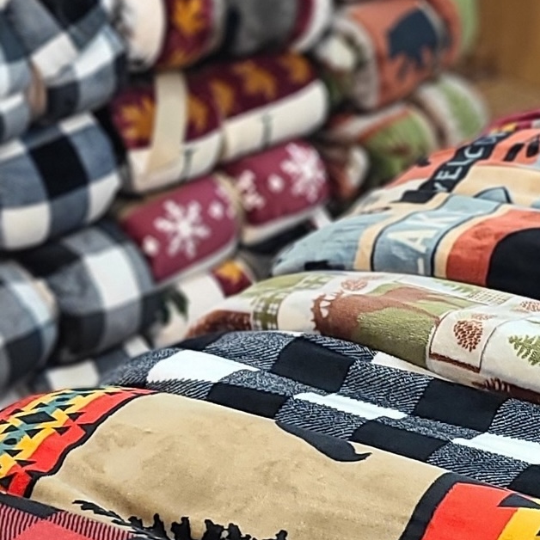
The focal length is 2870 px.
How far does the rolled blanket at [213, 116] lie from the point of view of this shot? 4.79 m
